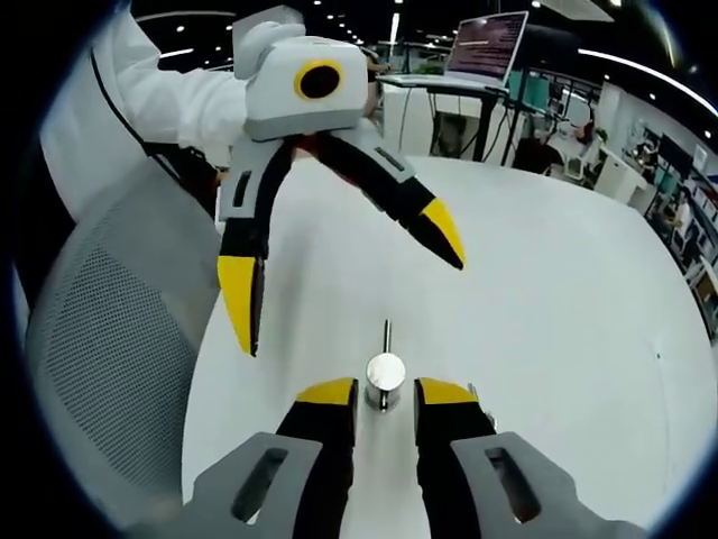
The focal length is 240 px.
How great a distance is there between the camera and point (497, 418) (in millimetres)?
140

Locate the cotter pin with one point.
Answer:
[386,334]

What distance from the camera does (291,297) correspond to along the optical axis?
0.213 metres

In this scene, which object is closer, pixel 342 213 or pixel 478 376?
pixel 478 376

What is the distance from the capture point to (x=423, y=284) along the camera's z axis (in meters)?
0.225

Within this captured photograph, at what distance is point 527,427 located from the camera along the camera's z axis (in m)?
0.130

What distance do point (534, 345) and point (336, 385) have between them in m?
0.185

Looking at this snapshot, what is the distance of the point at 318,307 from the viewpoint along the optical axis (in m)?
0.207

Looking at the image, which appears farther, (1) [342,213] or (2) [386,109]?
(2) [386,109]

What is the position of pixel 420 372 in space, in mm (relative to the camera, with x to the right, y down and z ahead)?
(34, 76, 169)

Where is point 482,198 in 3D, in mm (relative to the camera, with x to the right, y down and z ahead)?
(171, -121, 340)

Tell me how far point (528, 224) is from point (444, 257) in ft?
0.818

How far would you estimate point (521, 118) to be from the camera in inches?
52.37

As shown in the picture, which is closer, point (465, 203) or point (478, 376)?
point (478, 376)

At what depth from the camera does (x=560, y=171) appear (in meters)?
1.618

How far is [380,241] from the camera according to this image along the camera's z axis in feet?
0.867

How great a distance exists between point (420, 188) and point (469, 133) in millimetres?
2311

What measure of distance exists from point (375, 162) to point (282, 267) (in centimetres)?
15.1
